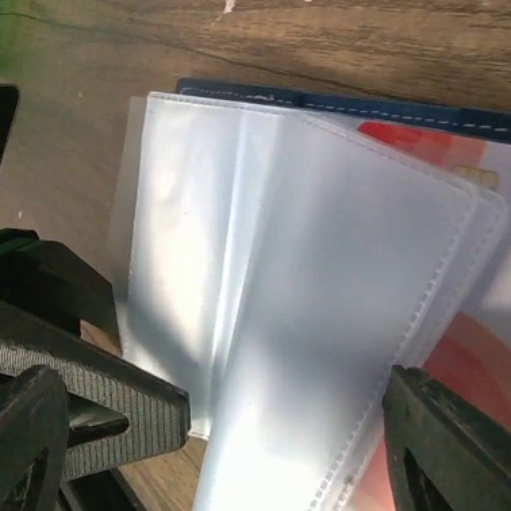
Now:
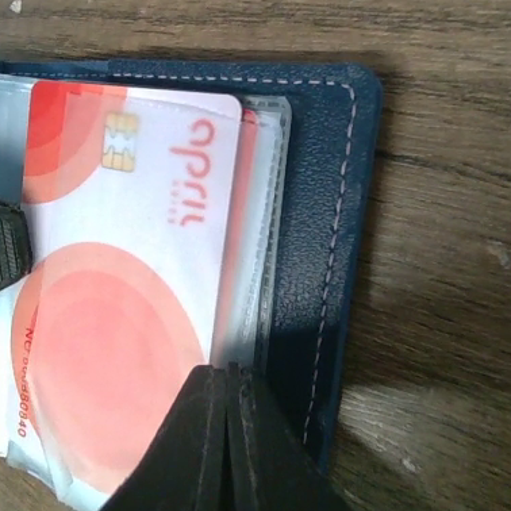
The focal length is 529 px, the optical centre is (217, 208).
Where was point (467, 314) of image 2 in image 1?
out of view
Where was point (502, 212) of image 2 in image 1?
out of view
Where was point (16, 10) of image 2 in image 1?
out of view
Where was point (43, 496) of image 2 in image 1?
hidden
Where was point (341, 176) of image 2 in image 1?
out of view
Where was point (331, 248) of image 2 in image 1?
out of view
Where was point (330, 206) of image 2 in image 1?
out of view
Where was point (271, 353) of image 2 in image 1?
moved
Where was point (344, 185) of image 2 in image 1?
out of view
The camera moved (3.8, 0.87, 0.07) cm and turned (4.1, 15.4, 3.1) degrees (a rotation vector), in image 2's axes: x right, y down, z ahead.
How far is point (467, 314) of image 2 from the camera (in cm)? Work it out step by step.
In image 1: out of view, so can't triangulate
Depth ~ 7.9 cm
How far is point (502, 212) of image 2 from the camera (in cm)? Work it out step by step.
In image 1: out of view, so can't triangulate
Depth ~ 7.6 cm
